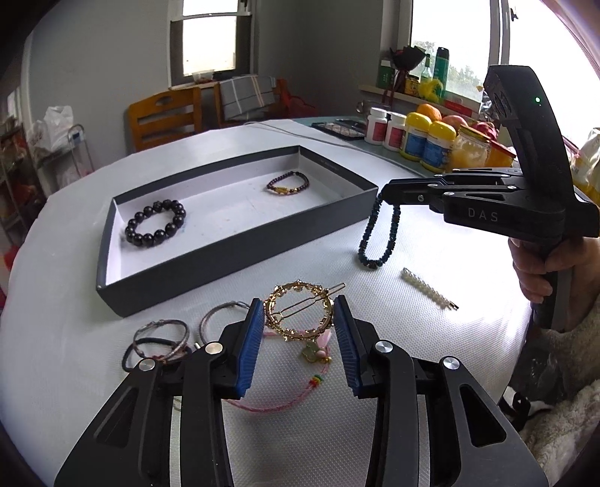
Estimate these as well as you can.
Say whether point 366,363 is located less than 50 mm from the camera that shot this. Return a boolean. Answer: false
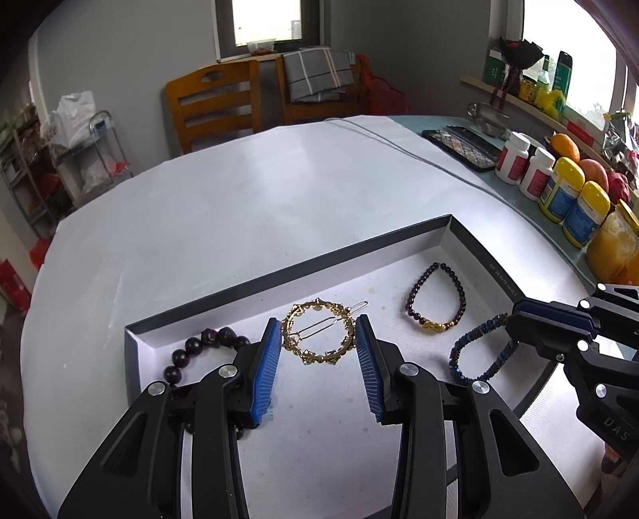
Say whether point 301,123 is located less than 400 mm from the camera that shot this. Return a boolean. Answer: false
